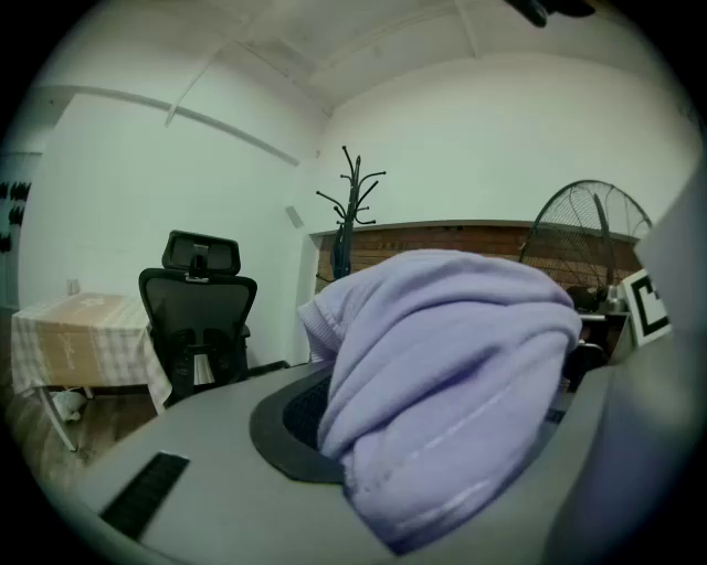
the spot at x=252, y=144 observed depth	106 centimeters
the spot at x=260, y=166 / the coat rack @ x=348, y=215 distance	111 centimeters
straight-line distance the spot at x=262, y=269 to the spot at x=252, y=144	113 centimeters
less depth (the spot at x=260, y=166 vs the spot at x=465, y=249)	the spot at x=465, y=249
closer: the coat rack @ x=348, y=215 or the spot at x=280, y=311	the coat rack @ x=348, y=215
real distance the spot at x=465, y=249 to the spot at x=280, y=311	158 centimeters
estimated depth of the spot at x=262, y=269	134 centimeters
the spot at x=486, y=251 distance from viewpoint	77 centimeters
